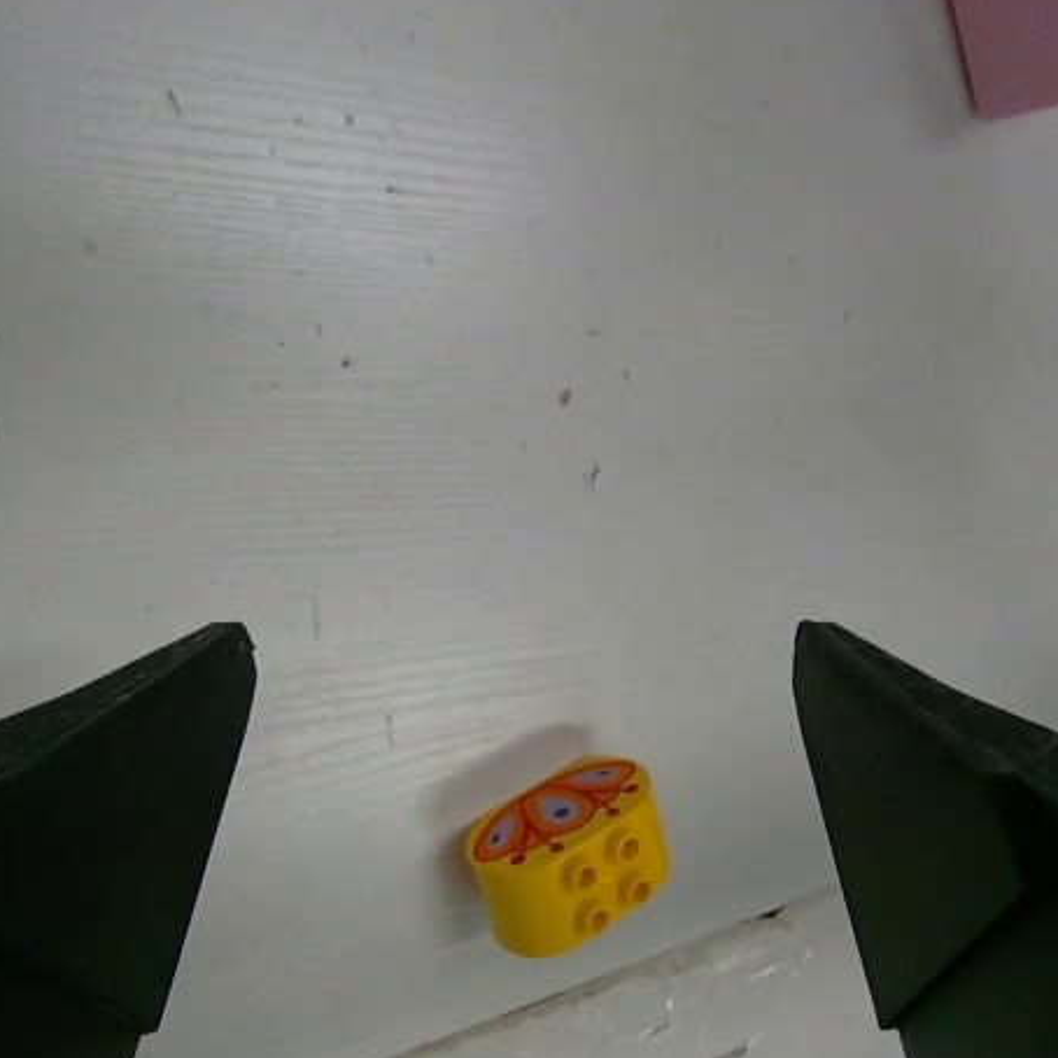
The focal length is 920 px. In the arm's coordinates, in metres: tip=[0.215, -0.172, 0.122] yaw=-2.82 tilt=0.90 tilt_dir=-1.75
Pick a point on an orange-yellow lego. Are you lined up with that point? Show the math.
Orange-yellow lego: pixel (569, 856)
Spot straight below the gripper: (307, 556)
Gap right in the image ≈ 0.062 m
Gap up in the image ≈ -0.088 m
Image right, in the arm's axes = (cos(yaw), sin(yaw)) = (cos(-2.82), sin(-2.82)) = (-0.949, -0.316)
Image up, in the arm's axes = (-sin(yaw), cos(yaw)) = (0.316, -0.949)
Move = gap right · image right + gap up · image up = 0.062 · (-0.949, -0.316) + (-0.088) · (0.316, -0.949) = (-0.087, 0.064) m
Goal = tip + move = (0.215, -0.172) + (-0.087, 0.064) = (0.128, -0.108) m
Distance to move = √((-0.087)² + 0.064²) = 0.108 m
Lined up (within 0.02 m)? 0.108 ≥ 0.02, so no
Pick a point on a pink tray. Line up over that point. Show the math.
Pink tray: pixel (1049, 38)
Spot straight below the gripper: (307, 556)
Gap right in the image ≈ 0.264 m
Gap up in the image ≈ 0.173 m
Image right, in the arm's axes = (cos(yaw), sin(yaw)) = (cos(-2.82), sin(-2.82)) = (-0.949, -0.316)
Image up, in the arm's axes = (-sin(yaw), cos(yaw)) = (0.316, -0.949)
Move = gap right · image right + gap up · image up = 0.264 · (-0.949, -0.316) + 0.173 · (0.316, -0.949) = (-0.196, -0.248) m
Goal = tip + move = (0.215, -0.172) + (-0.196, -0.248) = (0.019, -0.420) m
Distance to move = √((-0.196)² + (-0.248)²) = 0.316 m
Lined up already (within 0.02 m)? 0.316 ≥ 0.02, so no
